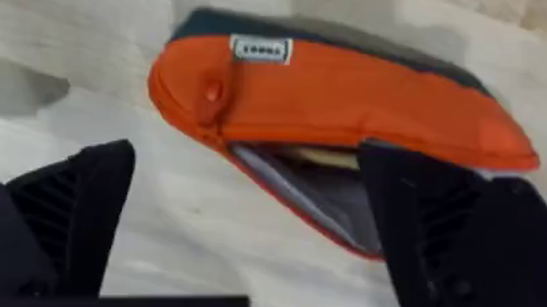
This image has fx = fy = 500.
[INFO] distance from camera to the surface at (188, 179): 38 centimetres
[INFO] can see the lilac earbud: N
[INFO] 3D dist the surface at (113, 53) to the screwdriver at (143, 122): not in the image
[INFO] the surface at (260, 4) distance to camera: 32 centimetres
